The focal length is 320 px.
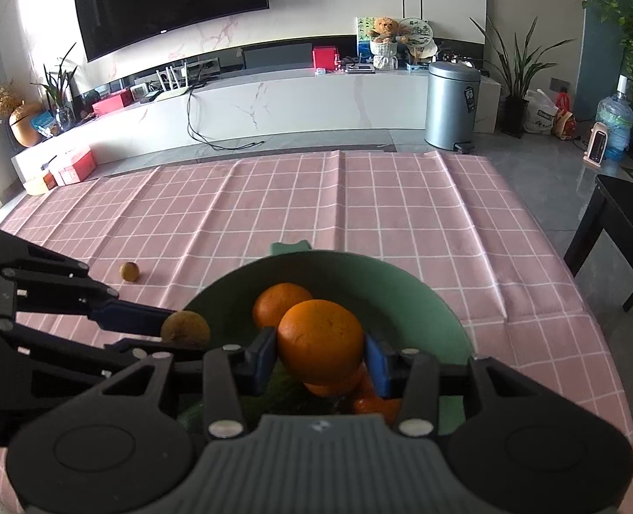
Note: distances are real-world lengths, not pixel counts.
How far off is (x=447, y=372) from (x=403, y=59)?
184.7cm

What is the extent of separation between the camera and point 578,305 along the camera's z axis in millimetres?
267

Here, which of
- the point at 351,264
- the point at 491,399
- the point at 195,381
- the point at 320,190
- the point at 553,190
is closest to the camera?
the point at 491,399

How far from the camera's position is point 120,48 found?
1371 millimetres

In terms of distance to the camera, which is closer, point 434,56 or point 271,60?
point 434,56

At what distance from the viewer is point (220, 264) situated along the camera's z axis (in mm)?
362

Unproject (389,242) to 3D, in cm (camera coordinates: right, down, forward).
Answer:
(8.3, -1.6, 36.5)

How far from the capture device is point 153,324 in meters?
0.169

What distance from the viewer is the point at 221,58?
1609 millimetres

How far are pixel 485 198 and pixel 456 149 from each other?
3.774 feet

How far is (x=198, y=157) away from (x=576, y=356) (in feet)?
5.608

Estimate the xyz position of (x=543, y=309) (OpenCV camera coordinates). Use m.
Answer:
(0.232, 0.054, 0.270)

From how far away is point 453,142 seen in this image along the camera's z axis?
138.3cm

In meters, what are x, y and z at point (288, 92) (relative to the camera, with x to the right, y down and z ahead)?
(-0.144, -0.839, 1.506)

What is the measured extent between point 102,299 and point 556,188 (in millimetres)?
1636

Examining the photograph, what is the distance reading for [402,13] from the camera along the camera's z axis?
1.361 metres

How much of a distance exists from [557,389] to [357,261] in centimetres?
21.5

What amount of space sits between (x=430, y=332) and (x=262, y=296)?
12.2 centimetres

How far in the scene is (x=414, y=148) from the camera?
1.444 m

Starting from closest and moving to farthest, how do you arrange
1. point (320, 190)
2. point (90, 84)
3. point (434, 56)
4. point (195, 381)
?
point (195, 381)
point (320, 190)
point (434, 56)
point (90, 84)

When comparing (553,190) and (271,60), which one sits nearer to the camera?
(553,190)

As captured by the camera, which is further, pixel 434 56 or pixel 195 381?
pixel 434 56

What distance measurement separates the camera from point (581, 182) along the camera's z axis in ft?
3.950
